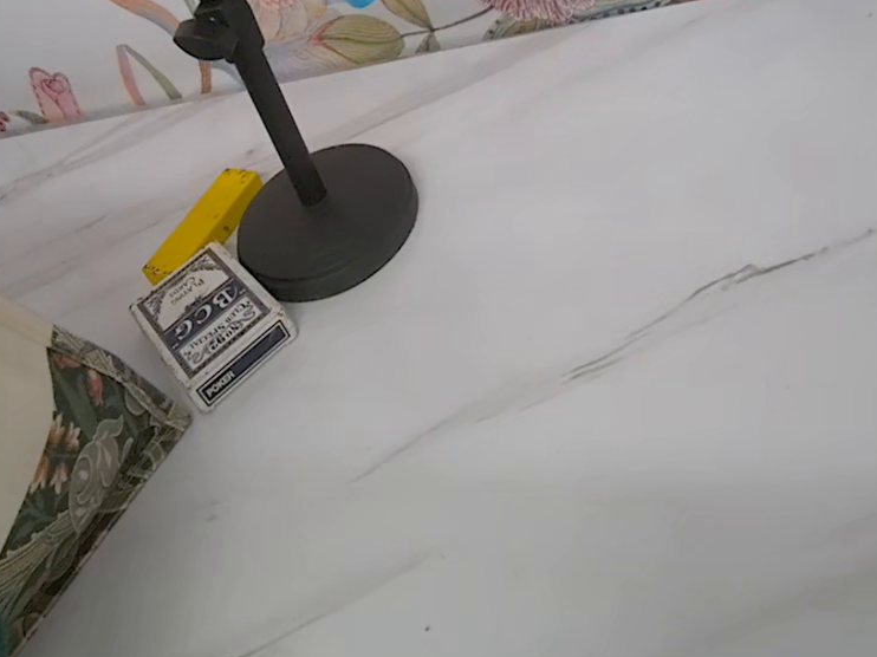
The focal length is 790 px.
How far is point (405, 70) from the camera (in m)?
0.555
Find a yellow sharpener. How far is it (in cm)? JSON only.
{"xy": [213, 219], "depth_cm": 49.9}
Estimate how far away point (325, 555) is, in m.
0.337
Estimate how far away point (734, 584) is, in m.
0.274
